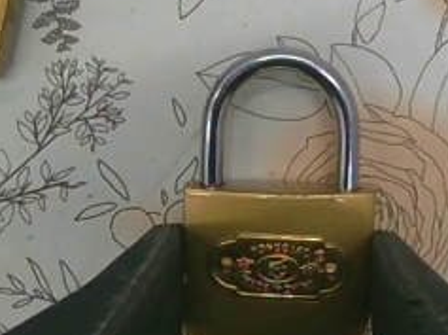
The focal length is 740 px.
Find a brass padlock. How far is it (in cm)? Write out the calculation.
Location: (273, 250)
Edges: (186, 199), (375, 199)
Size in the image = 375 - 186 = 189 px
True size ≈ 3.6 cm
Distance from the camera = focal length × true size / size in the image = 740 × 3.6 / 189 = 14.1 cm
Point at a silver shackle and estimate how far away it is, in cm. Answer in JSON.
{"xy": [252, 65], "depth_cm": 14.5}
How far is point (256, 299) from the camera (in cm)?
14.2
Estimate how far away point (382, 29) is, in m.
0.15
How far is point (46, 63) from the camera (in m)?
0.15
